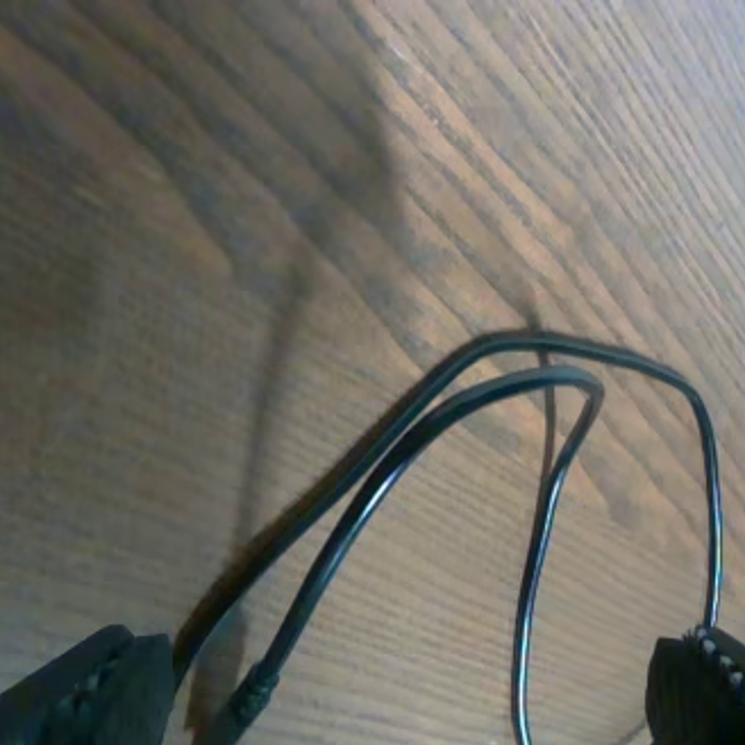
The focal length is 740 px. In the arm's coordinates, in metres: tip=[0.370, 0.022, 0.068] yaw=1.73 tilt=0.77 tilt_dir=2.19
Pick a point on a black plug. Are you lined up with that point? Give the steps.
Black plug: at (250, 700)
Where the gripper would land if it went straight down: (161, 530)
Error right in the image ≈ 0.020 m
Error up in the image ≈ -0.046 m
Image right, in the arm's axes = (cos(yaw), sin(yaw)) = (cos(1.73), sin(1.73)) = (-0.159, 0.987)
Image up, in the arm's axes = (-sin(yaw), cos(yaw)) = (-0.987, -0.159)
Move = error right * image right + error up * image up = 0.020 * (-0.159, 0.987) + (-0.046) * (-0.987, -0.159) = (0.042, 0.027) m
Target = tip + move = (0.370, 0.022) + (0.042, 0.027) = (0.412, 0.049) m
Distance to move = sqrt(0.042^2 + 0.027^2) = 0.050 m
Lined up (within 0.02 m)? 0.050 >= 0.02, so no
